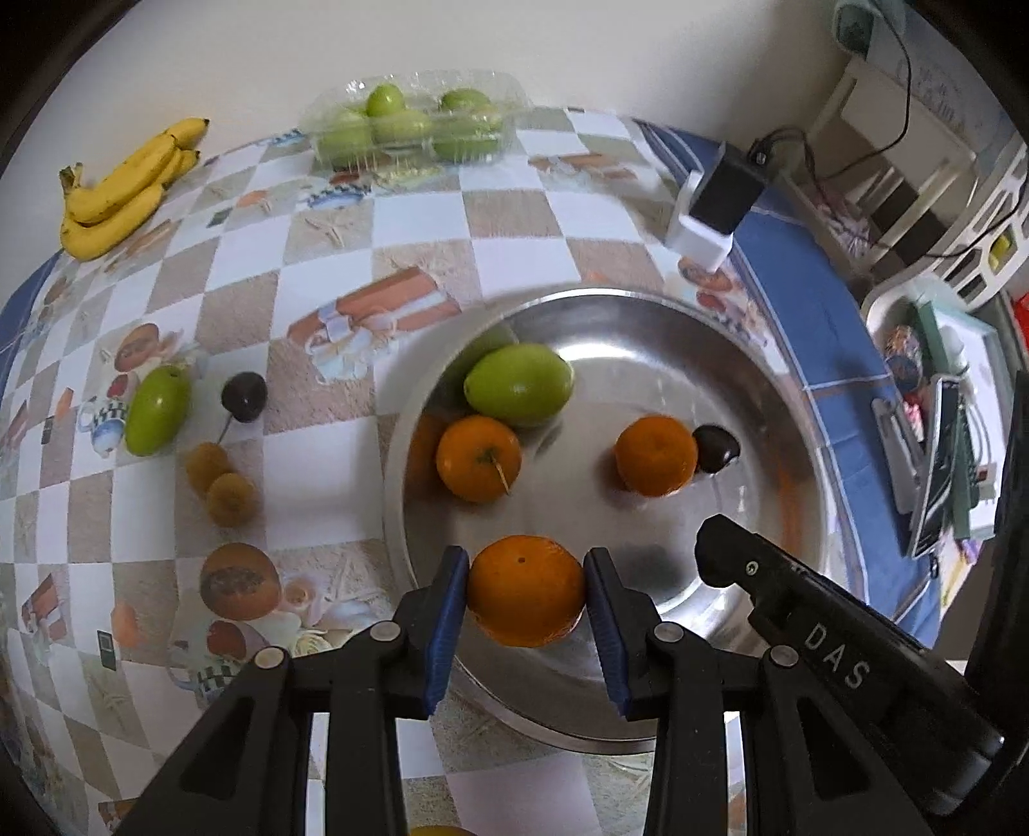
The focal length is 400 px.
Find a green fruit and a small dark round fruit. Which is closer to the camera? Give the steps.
Green fruit: at (519, 384), depth ≈ 17.2 cm
Small dark round fruit: at (716, 445), depth ≈ 19.2 cm
Compare the depths: 17.2 < 19.2
Closer: green fruit
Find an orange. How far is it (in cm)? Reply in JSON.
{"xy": [527, 588], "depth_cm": 10.4}
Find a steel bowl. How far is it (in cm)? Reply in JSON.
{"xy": [641, 352], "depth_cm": 22.0}
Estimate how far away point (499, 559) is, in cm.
11.0
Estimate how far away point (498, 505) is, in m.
0.19
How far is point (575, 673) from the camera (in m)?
0.17
